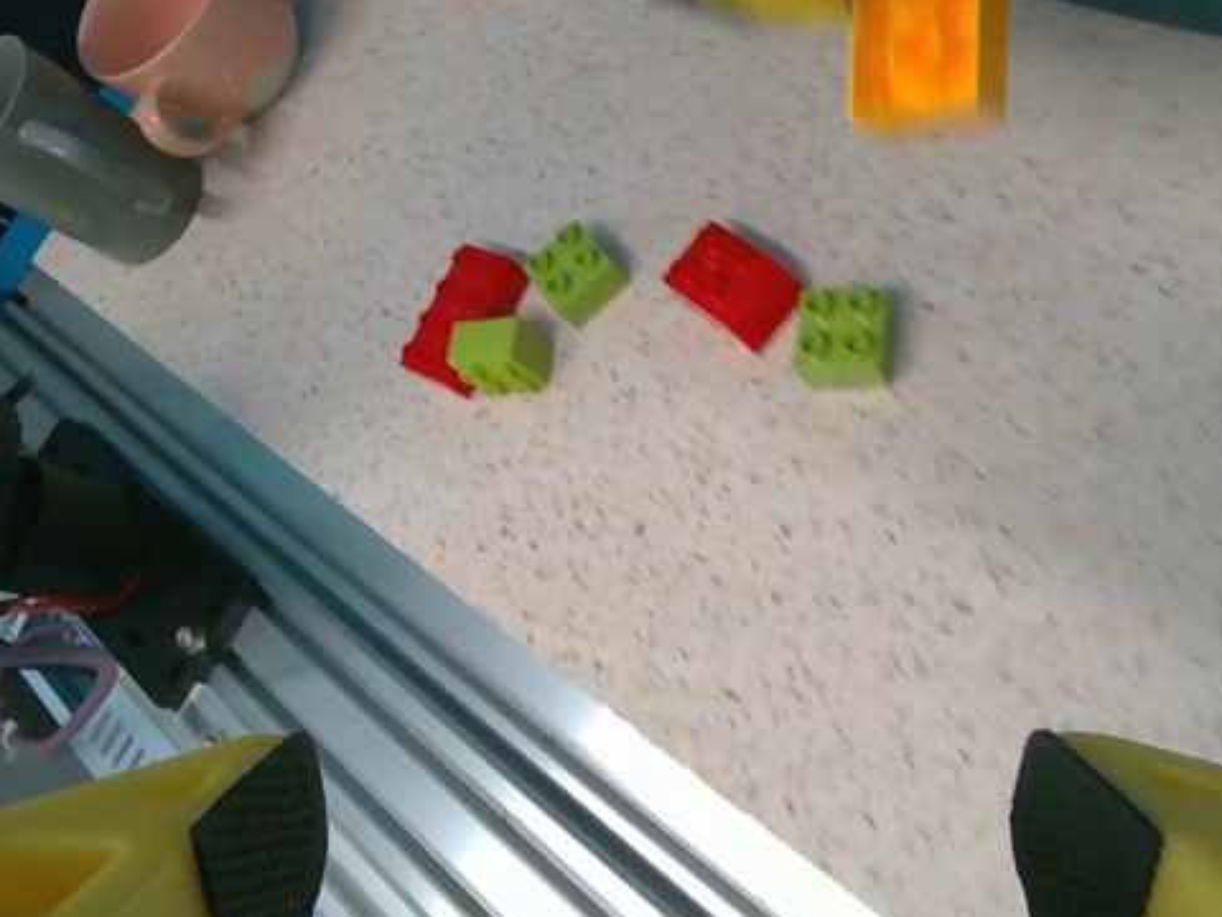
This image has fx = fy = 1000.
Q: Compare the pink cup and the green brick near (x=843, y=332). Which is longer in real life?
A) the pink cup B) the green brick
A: A)
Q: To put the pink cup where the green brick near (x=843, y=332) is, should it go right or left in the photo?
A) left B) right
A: B)
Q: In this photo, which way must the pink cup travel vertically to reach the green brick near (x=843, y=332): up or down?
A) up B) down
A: B)
